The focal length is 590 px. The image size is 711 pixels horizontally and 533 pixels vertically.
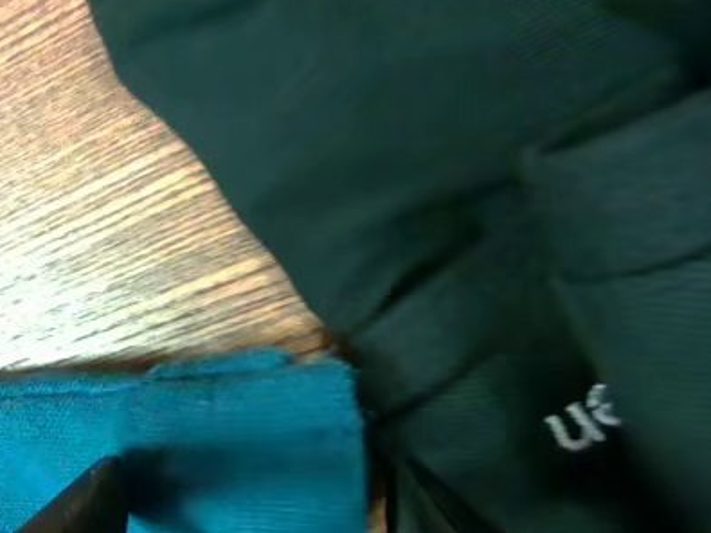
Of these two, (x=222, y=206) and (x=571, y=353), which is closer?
(x=571, y=353)

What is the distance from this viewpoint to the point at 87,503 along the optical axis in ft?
0.229

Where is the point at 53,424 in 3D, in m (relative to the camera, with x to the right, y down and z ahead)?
(-0.059, 0.031, 0.106)

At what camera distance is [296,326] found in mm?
109

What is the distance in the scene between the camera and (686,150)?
0.067m

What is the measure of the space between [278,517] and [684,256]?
7.1cm

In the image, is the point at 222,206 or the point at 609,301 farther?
the point at 222,206

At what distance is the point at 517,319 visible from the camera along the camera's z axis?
9.0cm

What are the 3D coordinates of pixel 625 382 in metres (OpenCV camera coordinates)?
(0.032, 0.014, 0.076)

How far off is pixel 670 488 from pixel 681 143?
0.042 meters

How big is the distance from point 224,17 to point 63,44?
0.143 ft

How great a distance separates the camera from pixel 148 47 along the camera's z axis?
0.098 m

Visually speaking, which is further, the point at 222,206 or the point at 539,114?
the point at 222,206

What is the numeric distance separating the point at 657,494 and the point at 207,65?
9.1cm

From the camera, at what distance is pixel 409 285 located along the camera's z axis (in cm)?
9.3

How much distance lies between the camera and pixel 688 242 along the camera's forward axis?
0.221 ft

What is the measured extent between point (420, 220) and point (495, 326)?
0.064ft

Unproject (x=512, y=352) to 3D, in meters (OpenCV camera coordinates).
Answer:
(0.023, 0.013, 0.091)

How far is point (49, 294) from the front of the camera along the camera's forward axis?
11.3 cm

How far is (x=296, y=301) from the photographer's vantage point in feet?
0.358

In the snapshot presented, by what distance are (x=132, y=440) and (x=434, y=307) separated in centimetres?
5.9
